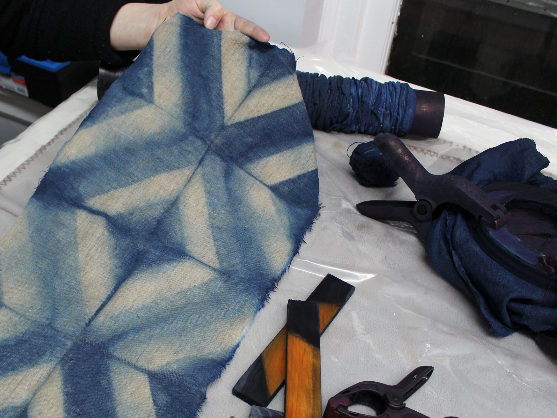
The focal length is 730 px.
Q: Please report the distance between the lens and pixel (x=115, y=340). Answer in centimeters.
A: 66.0 cm
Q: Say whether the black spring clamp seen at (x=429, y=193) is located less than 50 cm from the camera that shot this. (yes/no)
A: no
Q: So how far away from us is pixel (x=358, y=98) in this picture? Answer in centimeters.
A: 87.3 cm
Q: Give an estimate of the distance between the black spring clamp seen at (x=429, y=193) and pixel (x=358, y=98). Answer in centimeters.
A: 19.4 cm
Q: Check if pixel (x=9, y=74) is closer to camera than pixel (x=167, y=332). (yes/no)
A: no
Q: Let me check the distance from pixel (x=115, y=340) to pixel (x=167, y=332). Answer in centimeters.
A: 4.7 cm
